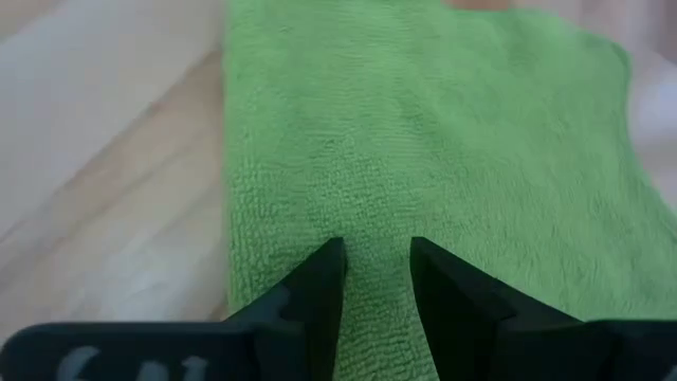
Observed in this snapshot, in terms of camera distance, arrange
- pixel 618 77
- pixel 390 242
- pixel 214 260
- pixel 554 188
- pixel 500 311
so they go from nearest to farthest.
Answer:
pixel 500 311, pixel 214 260, pixel 390 242, pixel 554 188, pixel 618 77

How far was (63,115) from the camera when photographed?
0.290 ft

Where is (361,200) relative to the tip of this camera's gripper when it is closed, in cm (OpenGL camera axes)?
(-0.4, 1.7, -0.1)

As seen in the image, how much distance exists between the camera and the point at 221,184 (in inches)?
3.71

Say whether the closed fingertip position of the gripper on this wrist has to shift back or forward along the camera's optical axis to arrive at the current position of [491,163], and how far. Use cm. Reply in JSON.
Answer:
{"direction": "forward", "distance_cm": 2.2}

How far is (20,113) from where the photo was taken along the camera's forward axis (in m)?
0.09

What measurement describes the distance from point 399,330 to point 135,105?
3.85 inches

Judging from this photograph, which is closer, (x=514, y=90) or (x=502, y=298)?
(x=502, y=298)

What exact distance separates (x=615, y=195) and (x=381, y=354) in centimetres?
12.2

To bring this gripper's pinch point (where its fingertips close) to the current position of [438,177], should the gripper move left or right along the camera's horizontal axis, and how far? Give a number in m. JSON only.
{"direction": "right", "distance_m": 0.025}

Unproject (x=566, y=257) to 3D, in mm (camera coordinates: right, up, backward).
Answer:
(84, -24, -127)

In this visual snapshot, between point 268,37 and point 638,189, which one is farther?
point 638,189

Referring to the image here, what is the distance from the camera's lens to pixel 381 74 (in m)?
0.13

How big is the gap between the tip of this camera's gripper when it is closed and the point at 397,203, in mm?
18

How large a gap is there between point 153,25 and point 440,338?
0.12m

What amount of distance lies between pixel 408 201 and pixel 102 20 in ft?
0.36

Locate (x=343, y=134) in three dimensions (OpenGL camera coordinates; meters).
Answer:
(0.001, 0.020, -0.117)

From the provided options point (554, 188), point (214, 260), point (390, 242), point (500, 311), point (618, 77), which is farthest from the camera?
point (618, 77)

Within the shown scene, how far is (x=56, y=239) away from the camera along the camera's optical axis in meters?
0.08

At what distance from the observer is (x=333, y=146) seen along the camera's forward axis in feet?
0.37

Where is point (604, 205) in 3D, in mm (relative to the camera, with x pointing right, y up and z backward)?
(108, -5, -139)

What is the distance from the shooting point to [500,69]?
0.485 ft

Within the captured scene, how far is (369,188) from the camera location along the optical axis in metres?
0.11

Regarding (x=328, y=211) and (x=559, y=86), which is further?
(x=559, y=86)

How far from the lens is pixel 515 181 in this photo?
0.13m

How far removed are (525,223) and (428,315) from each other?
6.4 centimetres

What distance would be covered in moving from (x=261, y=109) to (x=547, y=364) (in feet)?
0.31
